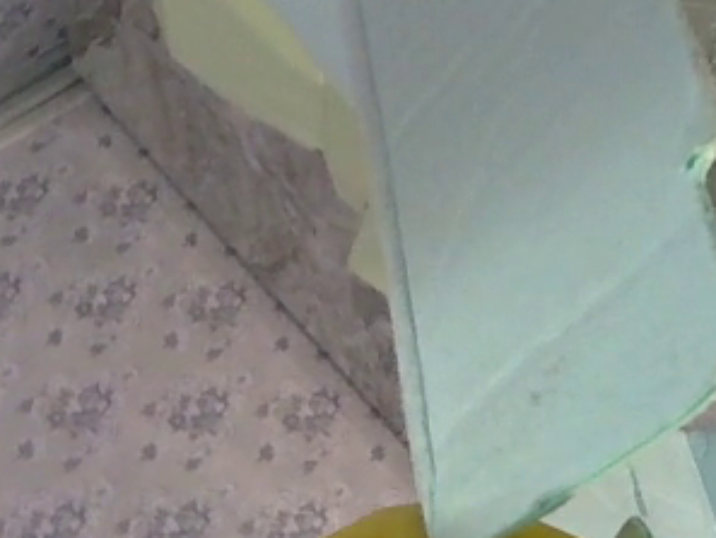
please estimate depth for the blue box at [536, 225]
Measure in centimetres. A rough figure will do. 8 centimetres
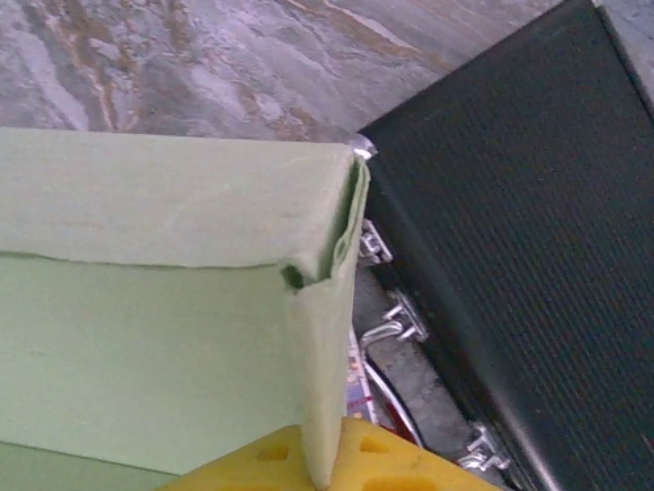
please estimate depth for the black case at [549, 244]
Measure in centimetres. A rough figure will do. 29 centimetres
